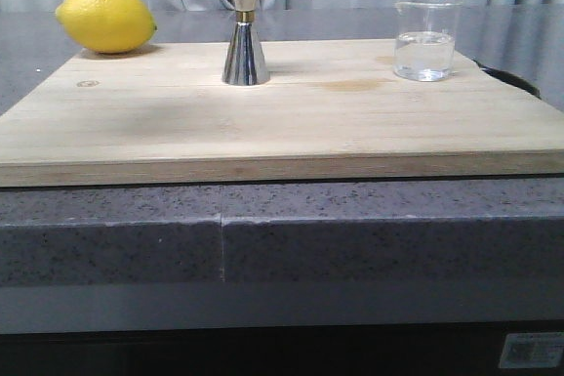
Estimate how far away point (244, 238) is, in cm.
24.6
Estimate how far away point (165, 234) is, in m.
0.245
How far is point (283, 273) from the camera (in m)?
0.254
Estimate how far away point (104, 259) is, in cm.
25.1
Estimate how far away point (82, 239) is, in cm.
24.6
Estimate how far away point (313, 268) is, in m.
0.253
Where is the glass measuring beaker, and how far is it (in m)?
(422, 54), 0.373 m
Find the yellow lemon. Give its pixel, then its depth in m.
(103, 19), 0.437 m
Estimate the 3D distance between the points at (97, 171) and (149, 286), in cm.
7.5
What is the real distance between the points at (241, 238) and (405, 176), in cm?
10.1
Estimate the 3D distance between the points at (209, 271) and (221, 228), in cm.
2.8
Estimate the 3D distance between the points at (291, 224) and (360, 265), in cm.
4.5
